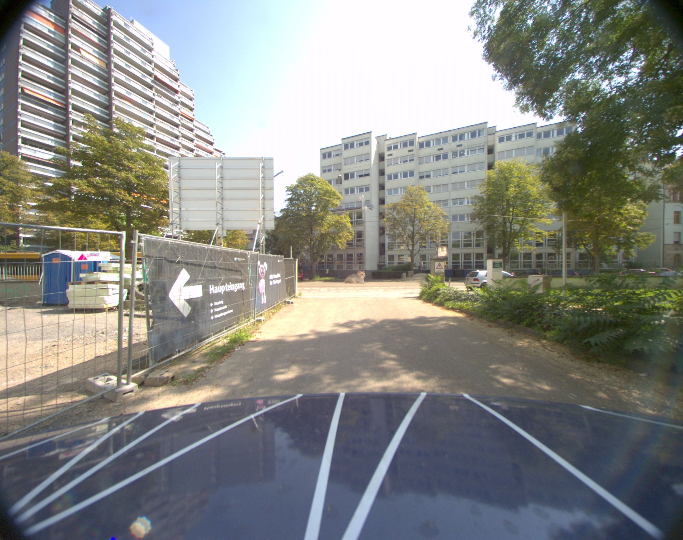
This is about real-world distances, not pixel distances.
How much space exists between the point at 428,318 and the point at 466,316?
1091 mm

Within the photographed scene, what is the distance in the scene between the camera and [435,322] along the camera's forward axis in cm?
710

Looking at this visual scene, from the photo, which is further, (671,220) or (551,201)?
(671,220)

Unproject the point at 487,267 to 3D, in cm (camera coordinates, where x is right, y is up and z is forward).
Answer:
(757, 27, 1255)

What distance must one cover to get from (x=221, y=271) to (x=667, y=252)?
66.3 meters

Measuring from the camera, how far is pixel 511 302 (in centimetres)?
641

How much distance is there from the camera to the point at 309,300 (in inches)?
477

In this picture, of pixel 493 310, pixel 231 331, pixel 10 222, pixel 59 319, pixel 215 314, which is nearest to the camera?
pixel 215 314

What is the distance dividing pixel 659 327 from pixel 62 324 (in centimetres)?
1354

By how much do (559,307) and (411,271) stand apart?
95.6ft

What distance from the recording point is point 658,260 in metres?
39.8

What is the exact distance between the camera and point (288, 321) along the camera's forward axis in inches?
297

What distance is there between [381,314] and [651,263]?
198 ft

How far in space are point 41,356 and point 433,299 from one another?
11.1 meters

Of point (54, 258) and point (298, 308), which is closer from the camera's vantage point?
point (54, 258)

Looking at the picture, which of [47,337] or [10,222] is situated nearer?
[47,337]

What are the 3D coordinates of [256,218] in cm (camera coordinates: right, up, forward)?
(-416, 262, 1155)

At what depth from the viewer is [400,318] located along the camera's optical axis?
7812mm

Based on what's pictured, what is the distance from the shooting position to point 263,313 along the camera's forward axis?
7.71m

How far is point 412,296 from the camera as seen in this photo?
14.7m

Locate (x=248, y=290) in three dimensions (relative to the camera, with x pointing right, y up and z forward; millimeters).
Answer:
(-2601, -499, 6580)

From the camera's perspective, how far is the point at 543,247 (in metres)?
40.9

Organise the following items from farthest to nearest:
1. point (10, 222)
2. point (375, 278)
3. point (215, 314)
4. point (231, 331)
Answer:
point (375, 278), point (10, 222), point (231, 331), point (215, 314)
